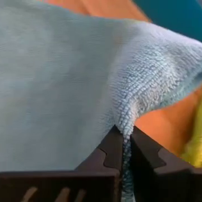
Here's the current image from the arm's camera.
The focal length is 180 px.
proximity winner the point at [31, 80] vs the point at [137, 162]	the point at [137, 162]
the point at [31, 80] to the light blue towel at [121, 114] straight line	0.12 metres
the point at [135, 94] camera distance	0.10 metres
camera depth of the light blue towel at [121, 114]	0.09 metres
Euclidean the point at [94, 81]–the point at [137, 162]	0.11 metres
